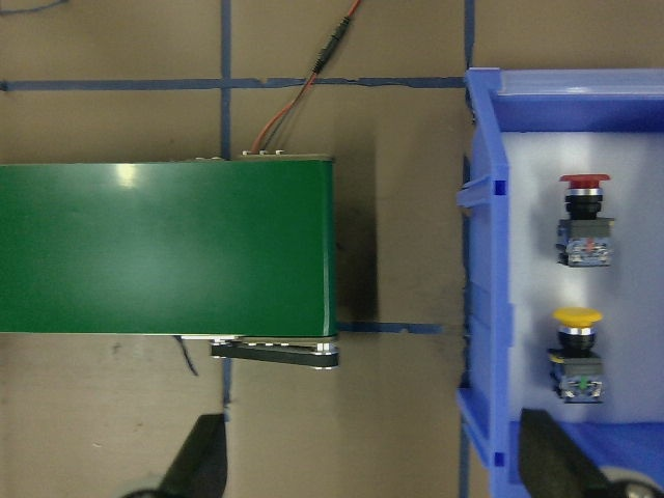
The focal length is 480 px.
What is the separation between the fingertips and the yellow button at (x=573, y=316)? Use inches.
12.3 in
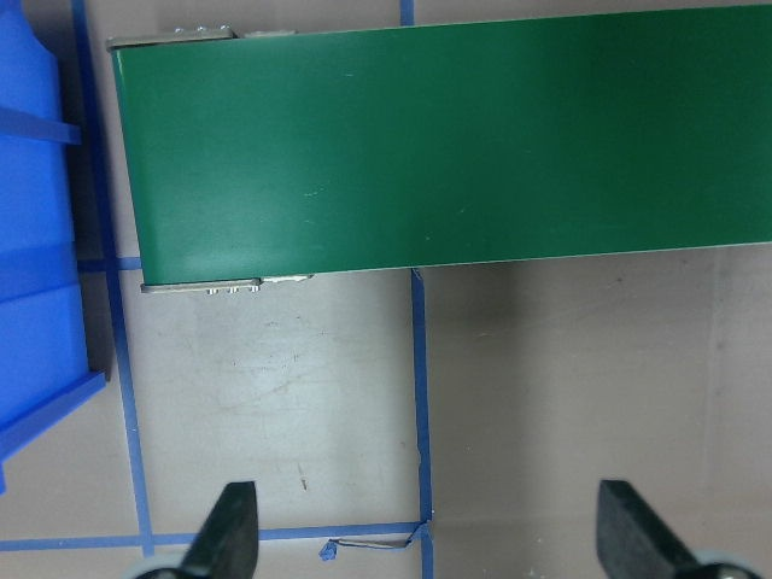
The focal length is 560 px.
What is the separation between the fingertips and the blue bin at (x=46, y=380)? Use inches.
13.1 in
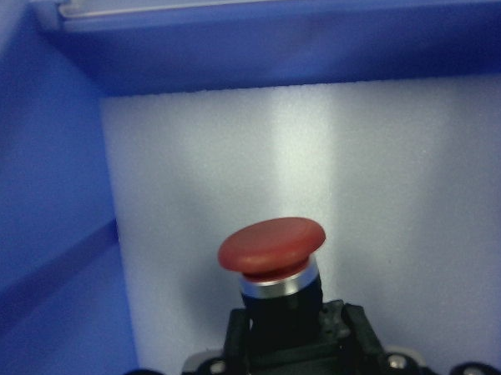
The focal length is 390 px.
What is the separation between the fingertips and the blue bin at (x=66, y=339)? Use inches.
3.4 in
